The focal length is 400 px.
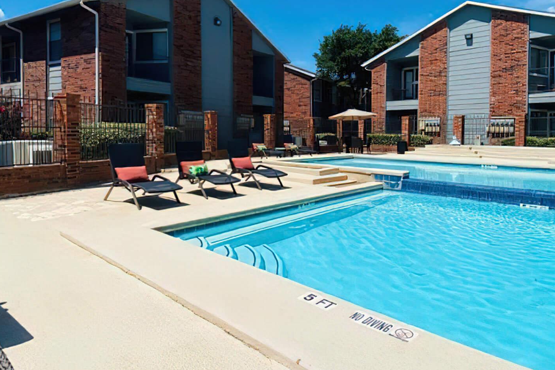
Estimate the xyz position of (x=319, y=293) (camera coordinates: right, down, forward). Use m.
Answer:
(0.39, 0.96, 3.74)

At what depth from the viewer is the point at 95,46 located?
15.5 meters

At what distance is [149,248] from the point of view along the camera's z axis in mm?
5063

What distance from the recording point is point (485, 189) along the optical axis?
9.32m

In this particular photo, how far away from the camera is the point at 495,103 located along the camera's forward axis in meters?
22.0

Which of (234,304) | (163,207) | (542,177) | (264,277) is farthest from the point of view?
(542,177)

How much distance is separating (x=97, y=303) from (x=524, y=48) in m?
24.5

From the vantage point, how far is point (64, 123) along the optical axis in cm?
970

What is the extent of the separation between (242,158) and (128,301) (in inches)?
291

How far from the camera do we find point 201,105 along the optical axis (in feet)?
65.1

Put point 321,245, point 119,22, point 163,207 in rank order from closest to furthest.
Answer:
1. point 321,245
2. point 163,207
3. point 119,22

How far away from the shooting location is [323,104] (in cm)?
3325

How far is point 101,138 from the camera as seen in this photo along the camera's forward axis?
11476mm

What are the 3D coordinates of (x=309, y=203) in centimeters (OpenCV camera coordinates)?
(73, 37, 884)

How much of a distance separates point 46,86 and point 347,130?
15.7 m

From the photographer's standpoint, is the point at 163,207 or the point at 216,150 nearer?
the point at 163,207

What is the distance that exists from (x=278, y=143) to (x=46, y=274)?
53.5ft

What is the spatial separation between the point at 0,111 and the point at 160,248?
12.8 m

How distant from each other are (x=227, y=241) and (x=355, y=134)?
20023 mm

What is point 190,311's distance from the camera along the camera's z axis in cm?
350

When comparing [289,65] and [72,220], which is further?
[289,65]

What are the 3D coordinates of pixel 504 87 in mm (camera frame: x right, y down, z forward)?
(13025, -5607, 21601)

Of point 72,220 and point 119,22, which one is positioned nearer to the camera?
point 72,220
